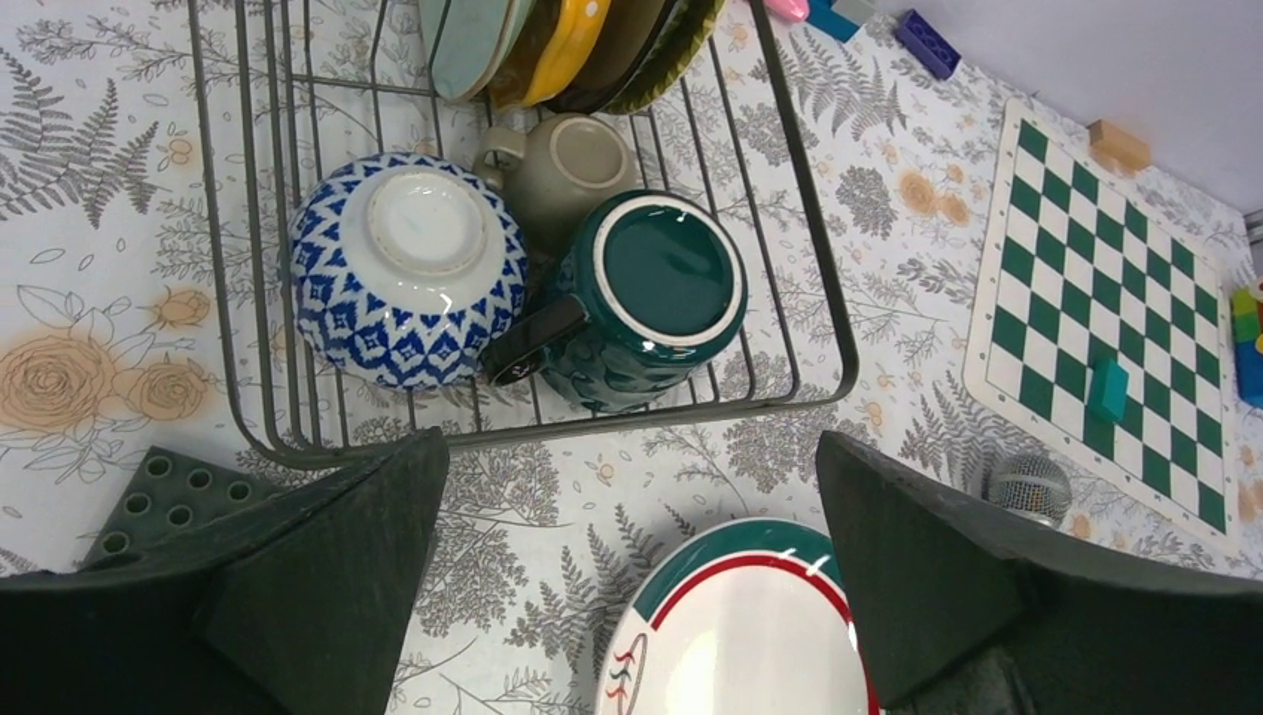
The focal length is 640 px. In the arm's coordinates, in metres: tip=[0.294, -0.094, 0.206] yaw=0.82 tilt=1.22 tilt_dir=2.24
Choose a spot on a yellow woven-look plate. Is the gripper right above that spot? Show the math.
Yellow woven-look plate: at (681, 40)
Spot straight below the gripper: (473, 513)
Gap right in the image ≈ 0.058 m
Gap up in the image ≈ 0.211 m
Image right, in the arm's axes = (cos(yaw), sin(yaw)) = (cos(0.82), sin(0.82)) = (0.682, 0.731)
Image up, in the arm's axes = (-sin(yaw), cos(yaw)) = (-0.731, 0.682)
Move = gap right * image right + gap up * image up = 0.058 * (0.682, 0.731) + 0.211 * (-0.731, 0.682) = (-0.115, 0.186) m
New position = tip + move = (0.294, -0.094) + (-0.115, 0.186) = (0.179, 0.092) m
Distance to move = sqrt((-0.115)^2 + 0.186^2) = 0.219 m
Lined up (within 0.02 m)? 0.219 >= 0.02, so no
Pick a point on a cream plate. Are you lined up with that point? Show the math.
Cream plate: at (735, 636)
Spot straight below the gripper: (473, 513)
Gap right in the image ≈ 0.149 m
Gap up in the image ≈ -0.062 m
Image right, in the arm's axes = (cos(yaw), sin(yaw)) = (cos(0.82), sin(0.82)) = (0.682, 0.731)
Image up, in the arm's axes = (-sin(yaw), cos(yaw)) = (-0.731, 0.682)
Move = gap right * image right + gap up * image up = 0.149 * (0.682, 0.731) + (-0.062) * (-0.731, 0.682) = (0.147, 0.067) m
New position = tip + move = (0.294, -0.094) + (0.147, 0.067) = (0.441, -0.027) m
Distance to move = sqrt(0.147^2 + 0.067^2) = 0.162 m
Lined up (within 0.02 m)? 0.162 >= 0.02, so no
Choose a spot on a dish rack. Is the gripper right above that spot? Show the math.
Dish rack: at (317, 97)
Spot straight below the gripper: (473, 513)
Gap right in the image ≈ -0.103 m
Gap up in the image ≈ 0.216 m
Image right, in the arm's axes = (cos(yaw), sin(yaw)) = (cos(0.82), sin(0.82)) = (0.682, 0.731)
Image up, in the arm's axes = (-sin(yaw), cos(yaw)) = (-0.731, 0.682)
Move = gap right * image right + gap up * image up = -0.103 * (0.682, 0.731) + 0.216 * (-0.731, 0.682) = (-0.228, 0.072) m
New position = tip + move = (0.294, -0.094) + (-0.228, 0.072) = (0.066, -0.022) m
Distance to move = sqrt((-0.228)^2 + 0.072^2) = 0.239 m
Lined up (within 0.02 m)? 0.239 >= 0.02, so no
